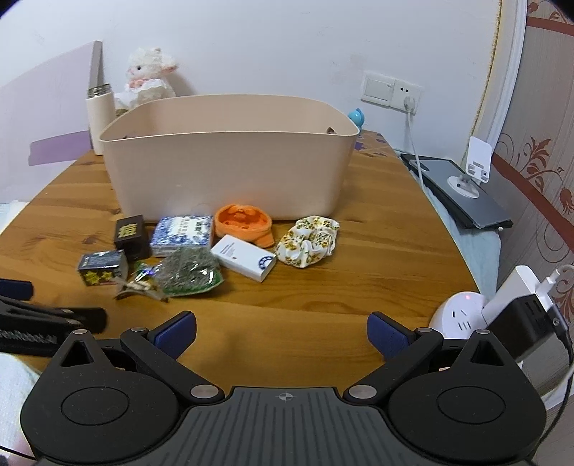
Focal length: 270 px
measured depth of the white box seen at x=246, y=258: 0.258 meters
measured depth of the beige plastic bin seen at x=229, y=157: 0.246 meters
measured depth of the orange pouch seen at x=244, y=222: 0.297 meters
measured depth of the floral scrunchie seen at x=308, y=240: 0.272 meters
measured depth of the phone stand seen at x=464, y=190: 0.575 meters
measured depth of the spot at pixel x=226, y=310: 0.229 meters
